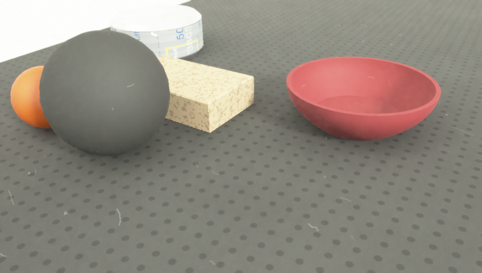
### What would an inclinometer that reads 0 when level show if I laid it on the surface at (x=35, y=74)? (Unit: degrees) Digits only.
21

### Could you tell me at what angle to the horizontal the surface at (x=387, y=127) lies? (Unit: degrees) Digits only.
64

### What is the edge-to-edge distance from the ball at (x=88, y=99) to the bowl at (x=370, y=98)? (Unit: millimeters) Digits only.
72

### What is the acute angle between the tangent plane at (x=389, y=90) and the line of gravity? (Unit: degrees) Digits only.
42

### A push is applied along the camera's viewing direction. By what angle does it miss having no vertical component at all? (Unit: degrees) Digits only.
30

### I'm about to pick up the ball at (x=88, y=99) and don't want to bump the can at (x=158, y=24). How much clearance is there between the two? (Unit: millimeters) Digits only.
102

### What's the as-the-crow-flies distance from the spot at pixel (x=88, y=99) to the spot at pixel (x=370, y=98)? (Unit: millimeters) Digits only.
189

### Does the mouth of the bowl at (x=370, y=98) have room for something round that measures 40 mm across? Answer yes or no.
yes

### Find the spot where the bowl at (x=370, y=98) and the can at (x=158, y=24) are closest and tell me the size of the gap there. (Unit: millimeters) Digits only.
129

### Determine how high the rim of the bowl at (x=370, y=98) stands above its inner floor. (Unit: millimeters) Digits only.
23

